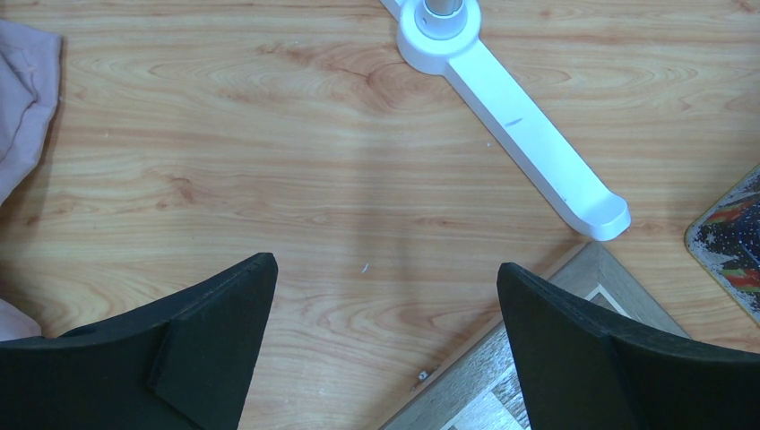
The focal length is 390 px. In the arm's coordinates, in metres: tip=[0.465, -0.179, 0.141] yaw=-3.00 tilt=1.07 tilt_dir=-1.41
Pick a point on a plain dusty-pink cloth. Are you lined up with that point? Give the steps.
Plain dusty-pink cloth: at (30, 47)
Where the gripper would land, going straight down: (389, 279)
Gap right in the image ≈ -0.277 m
Gap up in the image ≈ 0.168 m
Image right, in the arm's axes = (cos(yaw), sin(yaw)) = (cos(-3.00), sin(-3.00)) = (-0.990, -0.141)
Image up, in the arm's axes = (-sin(yaw), cos(yaw)) = (0.141, -0.990)
Move = gap right * image right + gap up * image up = -0.277 * (-0.990, -0.141) + 0.168 * (0.141, -0.990) = (0.298, -0.127) m
Goal = tip + move = (0.465, -0.179) + (0.298, -0.127) = (0.763, -0.306) m
Length of the move = sqrt(0.298^2 + (-0.127)^2) = 0.324 m
Lined up (within 0.02 m)? 0.324 >= 0.02, so no
